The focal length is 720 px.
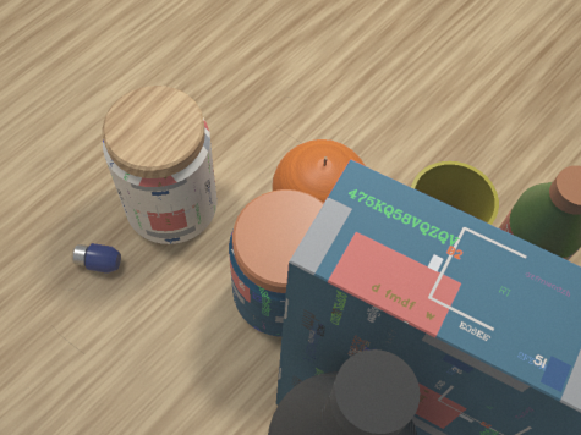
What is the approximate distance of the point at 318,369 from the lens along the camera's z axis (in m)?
0.413

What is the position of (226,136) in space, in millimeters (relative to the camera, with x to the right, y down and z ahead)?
(-59, -75, 661)

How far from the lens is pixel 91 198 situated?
0.626m

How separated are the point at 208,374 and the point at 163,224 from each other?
125mm

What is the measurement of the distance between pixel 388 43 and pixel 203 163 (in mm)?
280

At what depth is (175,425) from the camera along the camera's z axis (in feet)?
1.767

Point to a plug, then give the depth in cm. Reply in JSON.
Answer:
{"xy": [97, 257], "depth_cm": 57.6}

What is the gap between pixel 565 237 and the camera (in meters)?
0.501

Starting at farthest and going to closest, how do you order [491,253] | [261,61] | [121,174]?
[261,61]
[121,174]
[491,253]

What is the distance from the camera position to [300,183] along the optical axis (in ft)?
1.840

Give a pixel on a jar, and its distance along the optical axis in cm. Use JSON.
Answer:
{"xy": [160, 163], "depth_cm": 50.2}

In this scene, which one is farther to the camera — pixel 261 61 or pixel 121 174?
pixel 261 61

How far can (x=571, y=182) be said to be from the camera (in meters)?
0.482

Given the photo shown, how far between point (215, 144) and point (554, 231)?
0.304 metres

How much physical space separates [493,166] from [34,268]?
1.355ft

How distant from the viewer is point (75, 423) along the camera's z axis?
0.536m

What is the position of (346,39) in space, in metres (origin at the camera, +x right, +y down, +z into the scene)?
(0.055, -0.176, 0.718)

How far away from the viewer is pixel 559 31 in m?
0.732
